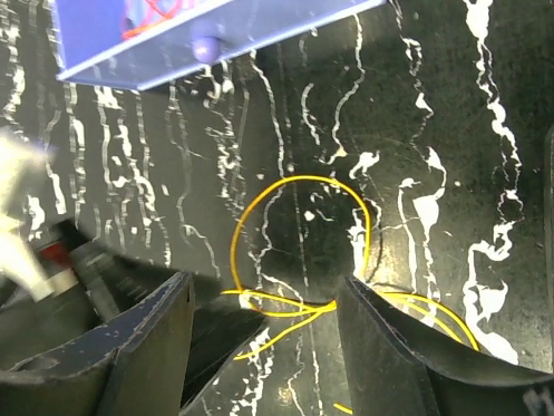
For this image, determine the depth of the spot at pixel [89, 327]. Report lengths in cm.
Answer:
20.4 cm
Less than 20 cm between the lens and the spot at pixel [185, 192]?
Answer:
No
What is the depth value of the spot at pixel [395, 192], in cm?
Answer:
27.1 cm
What depth does the camera see the spot at pixel [282, 173] at, in cm?
Answer:
31.4 cm
What's the z-distance of the spot at pixel [322, 160] from the camera, in cm?
Answer:
29.6 cm
